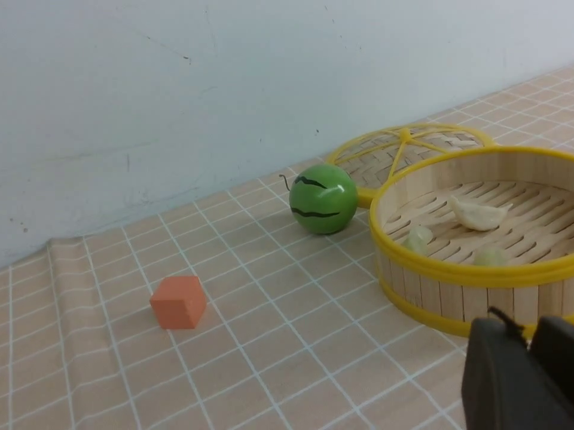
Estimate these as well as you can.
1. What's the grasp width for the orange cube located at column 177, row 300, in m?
roughly 0.050 metres
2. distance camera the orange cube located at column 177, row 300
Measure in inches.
roughly 19.2 inches
